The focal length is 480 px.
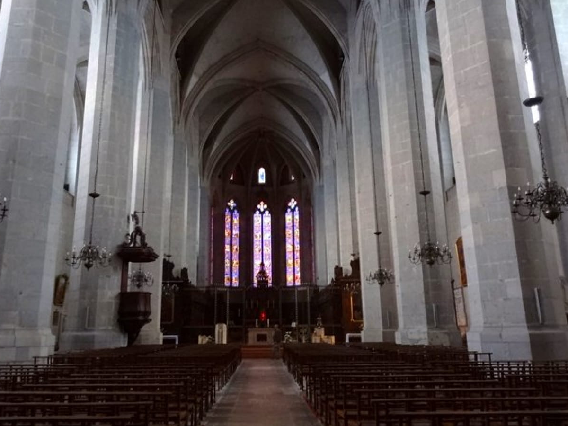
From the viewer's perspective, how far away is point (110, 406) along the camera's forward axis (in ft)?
11.4

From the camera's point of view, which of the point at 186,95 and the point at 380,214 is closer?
the point at 380,214

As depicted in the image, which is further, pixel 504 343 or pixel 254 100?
pixel 254 100

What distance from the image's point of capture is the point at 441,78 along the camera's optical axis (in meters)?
23.4

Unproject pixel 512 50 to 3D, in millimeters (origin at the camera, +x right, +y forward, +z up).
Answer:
(4434, 9488, 3146)

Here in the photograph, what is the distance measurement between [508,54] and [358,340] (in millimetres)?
16573

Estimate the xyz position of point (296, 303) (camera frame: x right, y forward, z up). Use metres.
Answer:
(0.76, 29.80, -5.59)

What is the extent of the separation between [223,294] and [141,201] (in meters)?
17.8

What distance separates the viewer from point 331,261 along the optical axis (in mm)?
32173

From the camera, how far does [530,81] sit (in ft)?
51.0

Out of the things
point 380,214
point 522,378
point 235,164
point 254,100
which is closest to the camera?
point 522,378

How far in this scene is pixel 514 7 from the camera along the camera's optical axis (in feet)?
31.9

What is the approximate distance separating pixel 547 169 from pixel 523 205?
6.90 metres

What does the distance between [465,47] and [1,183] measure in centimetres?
931

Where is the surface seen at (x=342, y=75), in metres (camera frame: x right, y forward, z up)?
(3.16, 25.97, 7.43)

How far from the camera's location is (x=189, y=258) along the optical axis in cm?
3200

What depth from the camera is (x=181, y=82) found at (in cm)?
2694

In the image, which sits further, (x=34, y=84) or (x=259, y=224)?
(x=259, y=224)

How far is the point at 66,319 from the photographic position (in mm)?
13301

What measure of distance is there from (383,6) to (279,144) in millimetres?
25184

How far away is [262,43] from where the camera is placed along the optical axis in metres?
28.0

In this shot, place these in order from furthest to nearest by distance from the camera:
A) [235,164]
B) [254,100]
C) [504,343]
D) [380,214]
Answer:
[235,164] > [254,100] > [380,214] > [504,343]

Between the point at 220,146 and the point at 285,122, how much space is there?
17.9ft
